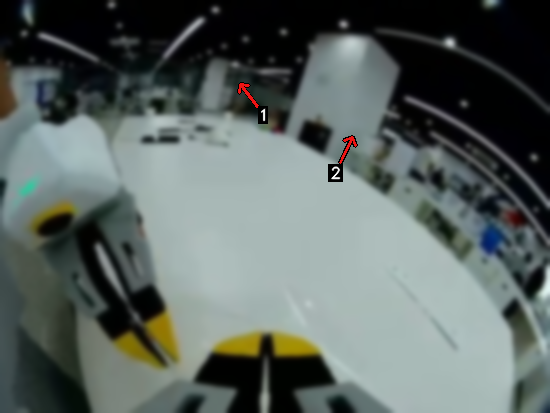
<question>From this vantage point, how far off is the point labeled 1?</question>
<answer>Roughly 4.90 meters.</answer>
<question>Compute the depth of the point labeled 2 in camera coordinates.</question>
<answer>Roughly 2.37 meters.</answer>
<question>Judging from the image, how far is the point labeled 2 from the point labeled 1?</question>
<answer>Roughly 3.97 meters.</answer>
